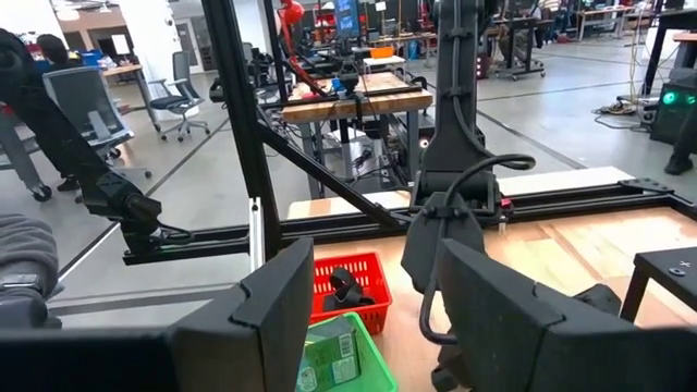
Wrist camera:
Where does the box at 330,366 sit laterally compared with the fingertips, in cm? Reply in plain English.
Compared with the fingertips, the box at 330,366 sits off to the side by 2.9 cm to the left.
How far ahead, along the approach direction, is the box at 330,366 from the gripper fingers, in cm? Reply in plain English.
Depth-wise, along the approach, the box at 330,366 lies in front of the fingers by 19.9 cm.
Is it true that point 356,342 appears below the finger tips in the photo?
Yes.
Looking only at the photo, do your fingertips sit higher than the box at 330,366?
Yes.
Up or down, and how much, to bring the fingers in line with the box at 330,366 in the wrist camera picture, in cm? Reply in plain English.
Measured in the wrist cam image, the box at 330,366's vertical distance from the end effector's aim line is 25.6 cm down.
